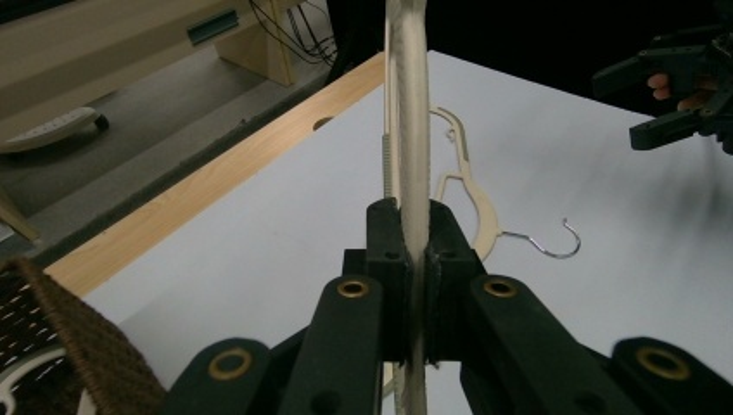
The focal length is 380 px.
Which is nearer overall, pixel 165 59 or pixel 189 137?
pixel 165 59

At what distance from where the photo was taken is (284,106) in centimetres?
167.6

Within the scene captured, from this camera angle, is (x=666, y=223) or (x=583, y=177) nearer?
(x=666, y=223)

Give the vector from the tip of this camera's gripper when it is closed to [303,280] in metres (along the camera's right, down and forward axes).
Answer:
(-0.073, 0.066, 0.260)

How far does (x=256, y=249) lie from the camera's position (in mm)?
402

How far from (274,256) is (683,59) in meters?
0.417

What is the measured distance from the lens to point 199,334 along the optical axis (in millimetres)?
342

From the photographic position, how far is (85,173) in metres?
1.460

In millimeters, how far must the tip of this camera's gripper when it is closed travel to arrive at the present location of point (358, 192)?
337

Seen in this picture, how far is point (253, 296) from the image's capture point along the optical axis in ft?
1.200

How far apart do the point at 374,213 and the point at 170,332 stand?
1.066 ft

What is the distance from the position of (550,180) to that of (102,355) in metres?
0.453

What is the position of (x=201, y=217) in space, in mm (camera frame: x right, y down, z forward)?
(-195, 11, 440)

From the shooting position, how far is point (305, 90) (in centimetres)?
173.9

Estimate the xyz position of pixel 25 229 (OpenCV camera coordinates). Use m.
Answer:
(-1.100, 0.069, 1.197)

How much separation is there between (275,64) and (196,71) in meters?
0.499

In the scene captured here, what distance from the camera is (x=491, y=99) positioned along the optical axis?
0.556m

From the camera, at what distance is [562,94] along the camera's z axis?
0.552m

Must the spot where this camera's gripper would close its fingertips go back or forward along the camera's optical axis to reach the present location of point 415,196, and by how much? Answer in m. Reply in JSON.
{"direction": "back", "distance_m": 0.029}

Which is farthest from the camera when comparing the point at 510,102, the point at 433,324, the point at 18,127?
the point at 18,127

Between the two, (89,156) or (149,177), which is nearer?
(149,177)

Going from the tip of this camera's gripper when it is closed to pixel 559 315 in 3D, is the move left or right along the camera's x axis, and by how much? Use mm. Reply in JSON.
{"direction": "right", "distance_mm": 161}

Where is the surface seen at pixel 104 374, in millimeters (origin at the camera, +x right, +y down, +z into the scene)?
(-154, 98, 219)

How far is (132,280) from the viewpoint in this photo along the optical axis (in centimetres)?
38.6

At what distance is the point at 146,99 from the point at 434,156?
180.3 cm

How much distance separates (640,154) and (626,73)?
14.9cm

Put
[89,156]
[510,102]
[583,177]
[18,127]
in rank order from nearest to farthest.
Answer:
[583,177], [510,102], [18,127], [89,156]
